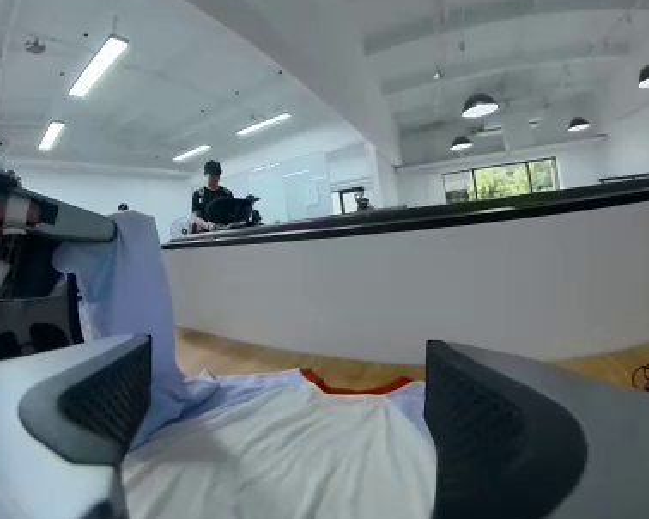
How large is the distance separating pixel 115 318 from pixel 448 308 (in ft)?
1.497

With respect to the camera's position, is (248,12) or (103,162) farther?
(103,162)

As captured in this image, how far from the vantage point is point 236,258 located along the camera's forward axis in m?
0.557

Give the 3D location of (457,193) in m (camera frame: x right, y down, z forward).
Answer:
(3.198, -1.475, 5.866)

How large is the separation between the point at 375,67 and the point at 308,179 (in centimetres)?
258.8

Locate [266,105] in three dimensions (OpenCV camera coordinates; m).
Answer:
(-1.174, -3.302, 4.897)

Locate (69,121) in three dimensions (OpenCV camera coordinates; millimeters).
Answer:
(-4971, -2584, 3175)

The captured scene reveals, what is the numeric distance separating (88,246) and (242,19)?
5.087 feet

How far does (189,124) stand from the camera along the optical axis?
5018 mm

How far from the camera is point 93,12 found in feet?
4.500

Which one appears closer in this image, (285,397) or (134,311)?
(134,311)

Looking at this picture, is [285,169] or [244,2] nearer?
[244,2]

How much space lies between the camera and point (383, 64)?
3.802m

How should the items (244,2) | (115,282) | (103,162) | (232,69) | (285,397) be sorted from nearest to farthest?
(115,282) < (285,397) < (244,2) < (232,69) < (103,162)

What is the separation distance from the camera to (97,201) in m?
4.282

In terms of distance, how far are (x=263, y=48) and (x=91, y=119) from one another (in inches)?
194.89

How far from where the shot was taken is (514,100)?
4.629 m

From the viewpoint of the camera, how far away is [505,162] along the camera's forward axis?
16.988 feet

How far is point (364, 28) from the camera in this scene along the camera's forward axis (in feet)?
9.730

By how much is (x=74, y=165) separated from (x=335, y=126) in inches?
224.07

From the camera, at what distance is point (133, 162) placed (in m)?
4.844

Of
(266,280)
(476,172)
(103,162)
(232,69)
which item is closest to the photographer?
(266,280)

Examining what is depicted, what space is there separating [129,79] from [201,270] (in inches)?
178.90
